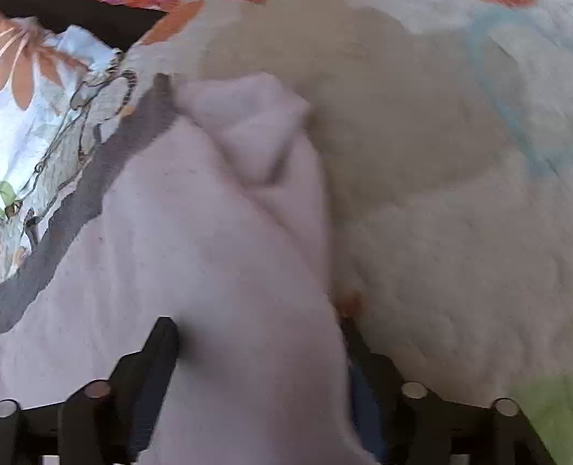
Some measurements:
Pick the farther one: the spot at (92, 17) or the spot at (137, 84). Answer in JSON.
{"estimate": "spot at (92, 17)"}
What depth would a depth sensor at the camera report for the spot at (186, 16)? Report lengths in cm. Answer in JSON.
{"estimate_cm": 26.4}
Does the spot at (267, 146) fall at a range of less than 6 cm from the camera? Answer in JSON.
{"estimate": false}
